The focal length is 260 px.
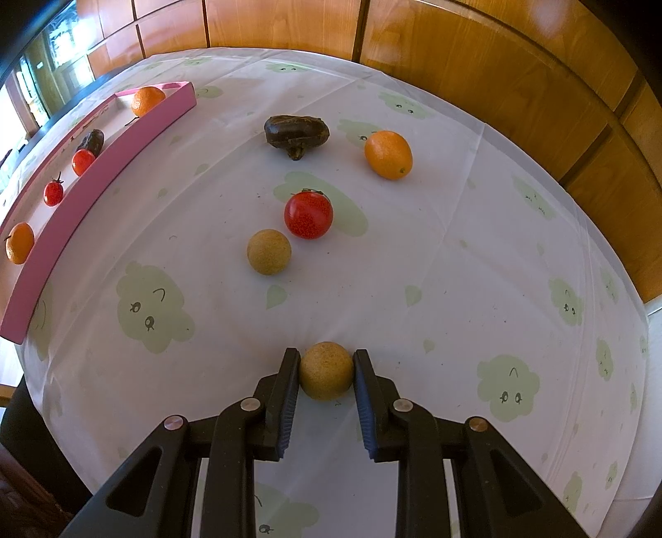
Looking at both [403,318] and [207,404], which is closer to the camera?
[207,404]

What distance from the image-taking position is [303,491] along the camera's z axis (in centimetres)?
9.6

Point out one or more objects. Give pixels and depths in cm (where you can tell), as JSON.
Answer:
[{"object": "tan ball-like fruit", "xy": [326, 375], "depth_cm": 10.3}, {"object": "tray", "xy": [94, 164]}, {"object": "dark fruit", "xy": [296, 131], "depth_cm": 14.9}, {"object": "tomato", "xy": [309, 214], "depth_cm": 13.3}]

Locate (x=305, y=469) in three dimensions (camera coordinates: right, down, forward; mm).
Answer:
(-10, 88, 101)

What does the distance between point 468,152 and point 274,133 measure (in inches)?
7.61

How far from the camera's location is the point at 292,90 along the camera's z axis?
0.215m

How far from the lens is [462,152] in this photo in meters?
0.203

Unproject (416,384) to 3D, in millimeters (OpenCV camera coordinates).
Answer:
(48, 51, 123)

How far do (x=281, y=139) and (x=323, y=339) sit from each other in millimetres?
134

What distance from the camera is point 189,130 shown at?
178 mm

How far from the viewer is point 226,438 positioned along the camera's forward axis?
60 millimetres

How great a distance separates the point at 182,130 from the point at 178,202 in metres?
0.101

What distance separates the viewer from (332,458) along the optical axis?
105 millimetres

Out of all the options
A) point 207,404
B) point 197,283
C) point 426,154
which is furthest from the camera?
point 426,154

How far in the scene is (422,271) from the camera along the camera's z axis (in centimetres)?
14.9

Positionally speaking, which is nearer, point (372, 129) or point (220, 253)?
point (220, 253)

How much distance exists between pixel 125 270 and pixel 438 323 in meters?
0.197

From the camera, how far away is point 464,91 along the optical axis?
239 mm
